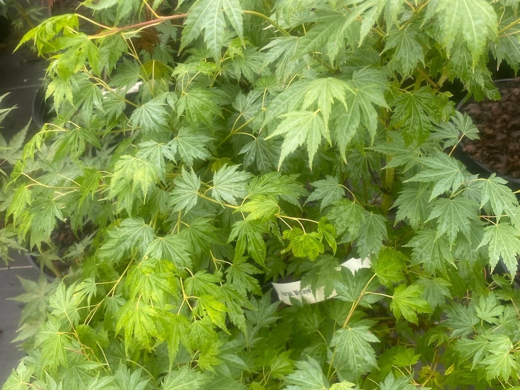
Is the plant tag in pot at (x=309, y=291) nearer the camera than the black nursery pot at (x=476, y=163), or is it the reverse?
The plant tag in pot.
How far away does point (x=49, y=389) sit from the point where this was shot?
Looks like 83.1 centimeters.
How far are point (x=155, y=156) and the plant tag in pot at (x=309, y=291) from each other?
Close to 31.6 centimeters.
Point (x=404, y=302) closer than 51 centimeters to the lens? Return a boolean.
False
